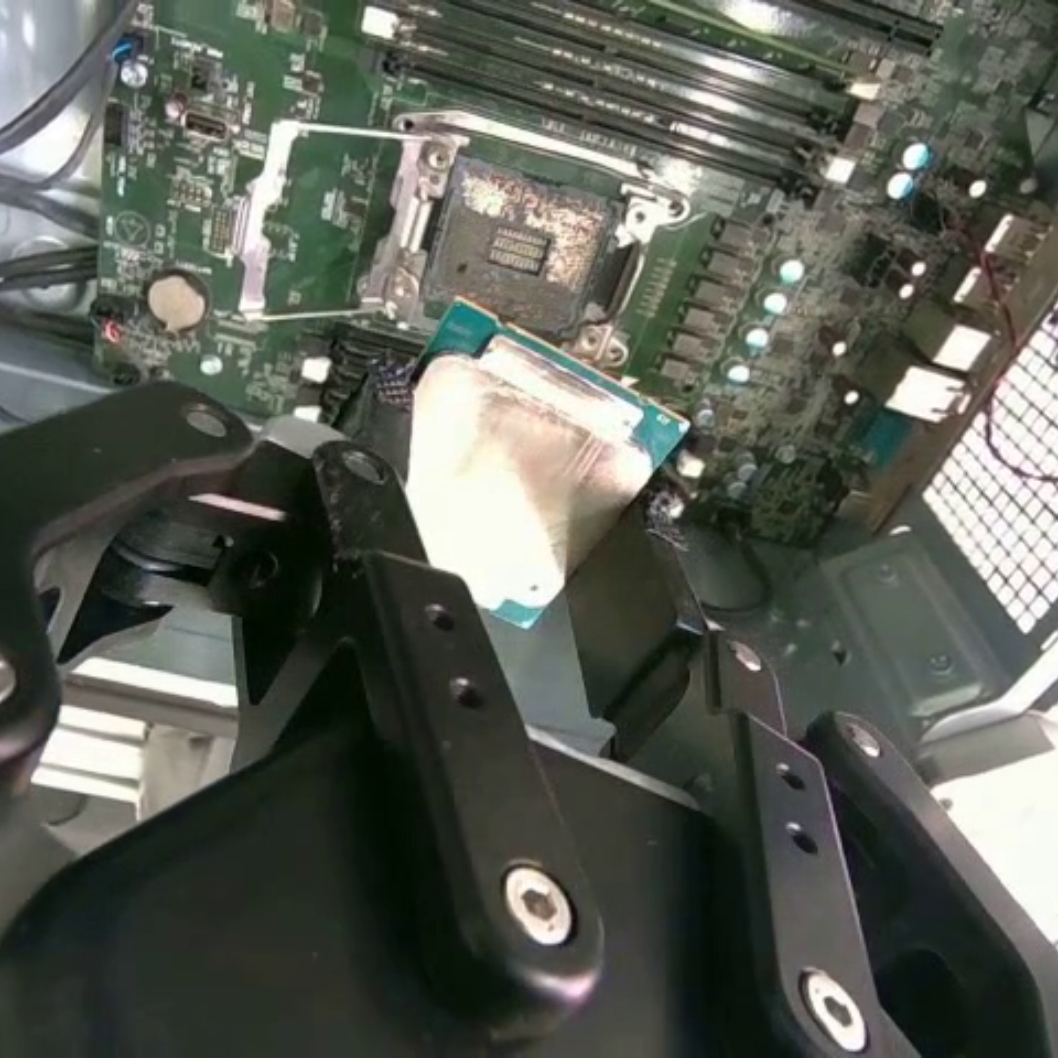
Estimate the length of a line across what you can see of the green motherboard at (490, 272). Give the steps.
Physical size ≈ 29.7 cm
Opposite edges: (102, 272), (946, 272)
Size in pixels = 946 - 102 = 844 px
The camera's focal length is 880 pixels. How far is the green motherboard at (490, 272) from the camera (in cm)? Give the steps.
Distance = focal length · physical size / size in pixels = 880 · 29.7 / 844 = 31.0 cm
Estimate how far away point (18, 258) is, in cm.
31.9
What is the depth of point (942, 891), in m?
0.093
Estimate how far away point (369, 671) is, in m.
0.082
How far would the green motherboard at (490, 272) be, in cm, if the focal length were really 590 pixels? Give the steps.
Distance = focal length · physical size / size in pixels = 590 · 29.7 / 844 = 20.8 cm
